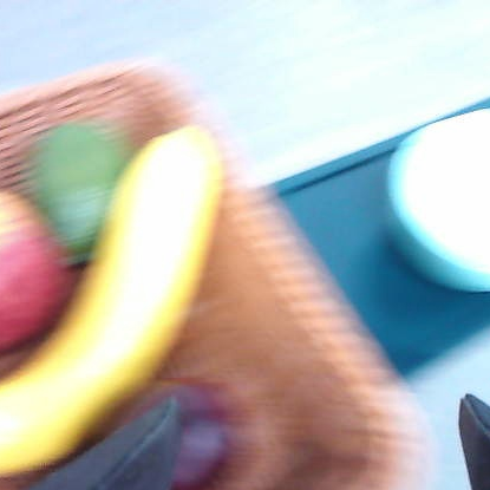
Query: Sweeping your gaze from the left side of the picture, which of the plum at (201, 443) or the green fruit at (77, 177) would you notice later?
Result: the plum
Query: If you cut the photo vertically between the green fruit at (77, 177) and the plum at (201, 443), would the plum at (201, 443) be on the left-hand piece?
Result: no
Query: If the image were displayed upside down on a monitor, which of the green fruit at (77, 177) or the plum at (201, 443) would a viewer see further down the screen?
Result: the green fruit
